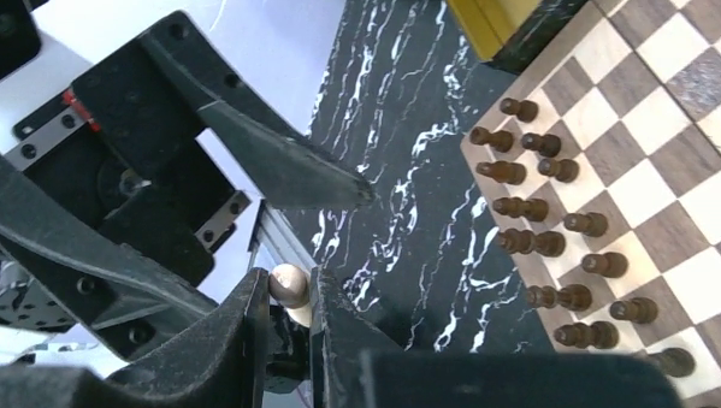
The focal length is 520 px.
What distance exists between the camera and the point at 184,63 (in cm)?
21.5

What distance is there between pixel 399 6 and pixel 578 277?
0.373 meters

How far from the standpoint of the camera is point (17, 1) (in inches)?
7.40

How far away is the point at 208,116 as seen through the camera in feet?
0.729

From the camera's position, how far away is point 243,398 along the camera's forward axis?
88 mm

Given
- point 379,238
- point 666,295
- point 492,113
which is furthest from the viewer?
point 379,238

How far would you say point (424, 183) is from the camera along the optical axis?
0.521 m

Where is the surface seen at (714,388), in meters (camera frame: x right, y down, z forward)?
(0.178, 0.093, 0.275)

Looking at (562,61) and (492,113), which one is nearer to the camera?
(562,61)

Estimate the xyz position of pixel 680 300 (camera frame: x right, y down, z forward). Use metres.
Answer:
(0.172, 0.052, 0.294)

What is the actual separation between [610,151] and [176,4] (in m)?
0.546

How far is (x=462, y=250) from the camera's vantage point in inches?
18.39

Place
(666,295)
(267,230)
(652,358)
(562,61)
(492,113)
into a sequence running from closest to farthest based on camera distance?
(652,358), (666,295), (562,61), (492,113), (267,230)

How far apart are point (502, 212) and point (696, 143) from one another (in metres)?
0.112

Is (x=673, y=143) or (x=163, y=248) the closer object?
(x=163, y=248)

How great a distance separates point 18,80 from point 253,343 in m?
0.173

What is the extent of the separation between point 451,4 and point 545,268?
0.736 feet

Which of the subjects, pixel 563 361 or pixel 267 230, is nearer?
pixel 563 361

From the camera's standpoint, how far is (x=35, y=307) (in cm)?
31.1

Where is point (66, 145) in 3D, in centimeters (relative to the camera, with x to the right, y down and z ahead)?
(-12.4, -2.5, 21.0)

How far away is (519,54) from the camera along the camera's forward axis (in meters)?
0.390

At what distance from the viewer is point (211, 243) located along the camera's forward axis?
24.6 centimetres
